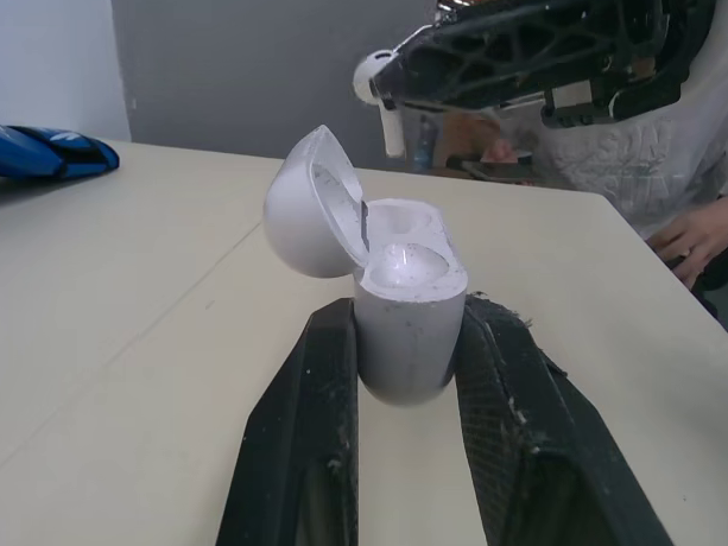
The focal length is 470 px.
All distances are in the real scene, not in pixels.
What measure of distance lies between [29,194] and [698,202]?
3.410ft

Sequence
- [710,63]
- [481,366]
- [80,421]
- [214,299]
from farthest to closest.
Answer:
[214,299], [80,421], [710,63], [481,366]

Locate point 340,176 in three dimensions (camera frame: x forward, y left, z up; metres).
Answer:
(0.097, 0.005, 0.020)

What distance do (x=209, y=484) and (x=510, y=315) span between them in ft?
0.55

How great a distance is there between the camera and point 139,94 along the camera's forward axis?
794 mm

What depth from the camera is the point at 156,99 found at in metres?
0.80

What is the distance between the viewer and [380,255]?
87mm

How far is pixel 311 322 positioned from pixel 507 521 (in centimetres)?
4.4

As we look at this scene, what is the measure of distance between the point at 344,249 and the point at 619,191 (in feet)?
3.06

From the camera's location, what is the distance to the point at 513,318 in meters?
0.08

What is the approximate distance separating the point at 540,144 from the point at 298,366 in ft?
3.07

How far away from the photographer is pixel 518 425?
0.198ft

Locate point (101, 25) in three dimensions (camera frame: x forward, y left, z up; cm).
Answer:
(72.6, 40.9, 38.6)

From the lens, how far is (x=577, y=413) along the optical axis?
0.06 m

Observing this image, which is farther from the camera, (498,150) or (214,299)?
(498,150)

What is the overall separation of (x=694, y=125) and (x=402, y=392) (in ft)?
3.13

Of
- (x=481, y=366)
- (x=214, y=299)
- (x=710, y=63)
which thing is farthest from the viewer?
(x=214, y=299)

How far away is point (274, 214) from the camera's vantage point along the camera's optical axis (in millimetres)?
80

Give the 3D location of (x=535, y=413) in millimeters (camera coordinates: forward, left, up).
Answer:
(61, -22, -19)

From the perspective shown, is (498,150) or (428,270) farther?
(498,150)

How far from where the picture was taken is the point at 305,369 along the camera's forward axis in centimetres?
7.0

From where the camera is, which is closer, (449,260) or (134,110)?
(449,260)

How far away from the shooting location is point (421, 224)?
3.95 inches
